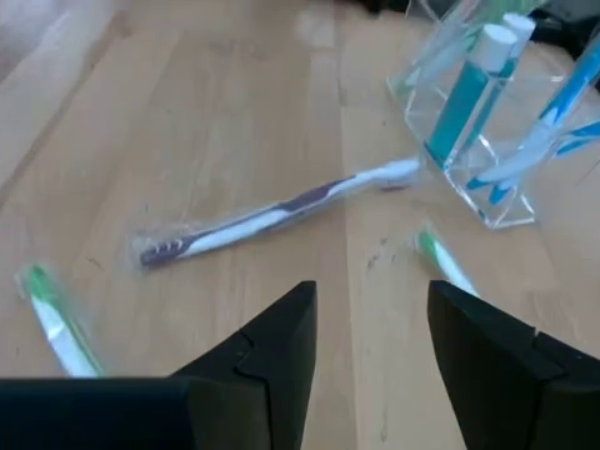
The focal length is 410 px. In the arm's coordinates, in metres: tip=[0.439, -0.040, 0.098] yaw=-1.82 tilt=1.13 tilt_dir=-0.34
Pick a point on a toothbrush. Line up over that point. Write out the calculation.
Toothbrush: at (394, 175)
Going straight down, the gripper lands at: (314, 416)
Error right in the picture ≈ 0.045 m
Error up in the picture ≈ 0.149 m
Picture right, in the arm's axes = (cos(yaw), sin(yaw)) = (cos(-1.82), sin(-1.82)) = (-0.247, -0.969)
Picture up, in the arm's axes = (-sin(yaw), cos(yaw)) = (0.969, -0.247)
Move = error right × picture right + error up × picture up = 0.045 × (-0.247, -0.969) + 0.149 × (0.969, -0.247) = (0.133, -0.080) m
Goal = tip + move = (0.439, -0.040) + (0.133, -0.080) = (0.572, -0.120) m
Length of the move = √(0.133² + (-0.080)²) = 0.155 m
Already lined up (within 0.02 m)? 0.155 ≥ 0.02, so no
